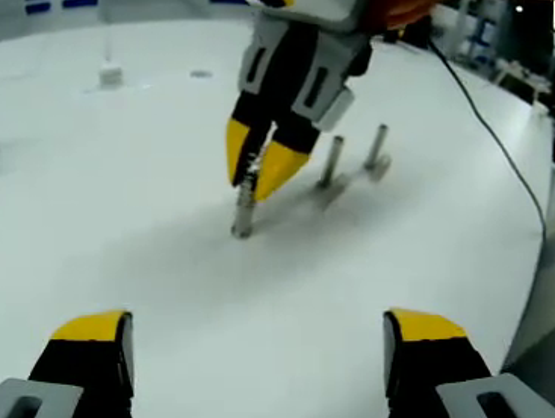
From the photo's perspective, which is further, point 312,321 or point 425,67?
point 425,67

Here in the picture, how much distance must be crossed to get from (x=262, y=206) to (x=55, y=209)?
0.190 metres

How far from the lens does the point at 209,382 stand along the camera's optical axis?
0.167 m

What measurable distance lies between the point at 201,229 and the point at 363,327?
0.488 feet

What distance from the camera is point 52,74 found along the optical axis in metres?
0.440

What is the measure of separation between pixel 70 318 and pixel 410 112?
0.641 m

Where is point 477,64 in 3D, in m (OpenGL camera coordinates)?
(2.156, 1.423, -2.664)

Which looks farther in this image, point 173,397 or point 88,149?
point 88,149

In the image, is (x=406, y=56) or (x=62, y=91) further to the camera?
(x=406, y=56)

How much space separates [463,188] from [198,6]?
1.078m

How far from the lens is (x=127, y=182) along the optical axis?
280mm

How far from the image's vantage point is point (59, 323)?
0.539 feet

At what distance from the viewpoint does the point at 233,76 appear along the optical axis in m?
0.548

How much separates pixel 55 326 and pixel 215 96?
398 mm

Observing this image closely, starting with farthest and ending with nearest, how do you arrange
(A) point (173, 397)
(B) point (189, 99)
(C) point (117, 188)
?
(B) point (189, 99) > (C) point (117, 188) > (A) point (173, 397)

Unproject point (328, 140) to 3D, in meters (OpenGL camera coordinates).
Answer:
(0.070, 0.091, -0.421)

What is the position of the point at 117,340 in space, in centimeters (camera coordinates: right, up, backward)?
(-4.4, -3.8, -7.7)

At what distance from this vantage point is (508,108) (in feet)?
3.177

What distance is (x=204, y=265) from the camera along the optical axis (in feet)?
0.762

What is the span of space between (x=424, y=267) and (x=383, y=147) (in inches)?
8.64

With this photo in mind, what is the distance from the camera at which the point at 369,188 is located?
1.157 ft

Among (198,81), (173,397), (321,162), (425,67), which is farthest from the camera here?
(425,67)

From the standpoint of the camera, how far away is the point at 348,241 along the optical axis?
28.2 cm
